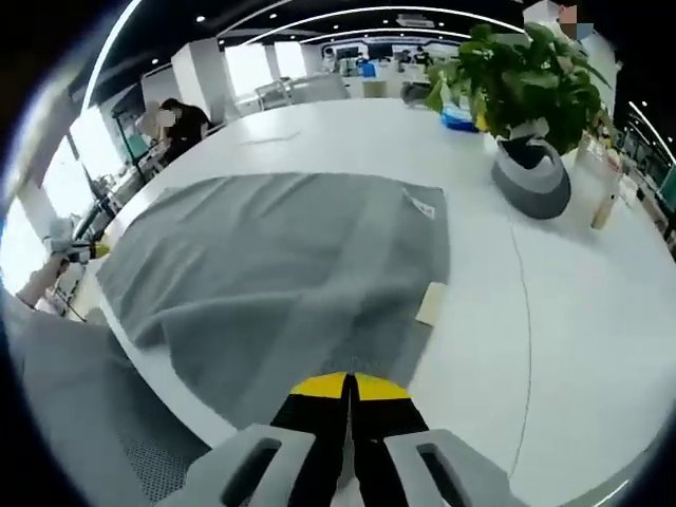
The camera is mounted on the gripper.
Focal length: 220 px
[INFO] camera-to-spot at pixel (356, 369) distance: 12 centimeters
[INFO] measured depth of the spot at pixel (324, 398): 8 centimeters
[INFO] the spot at pixel (317, 88) behind the spot at pixel (492, 386) (depth): 121 centimeters
[INFO] the spot at pixel (509, 355) depth estimate: 13 centimeters
[INFO] the spot at pixel (499, 329) camera distance: 14 centimeters
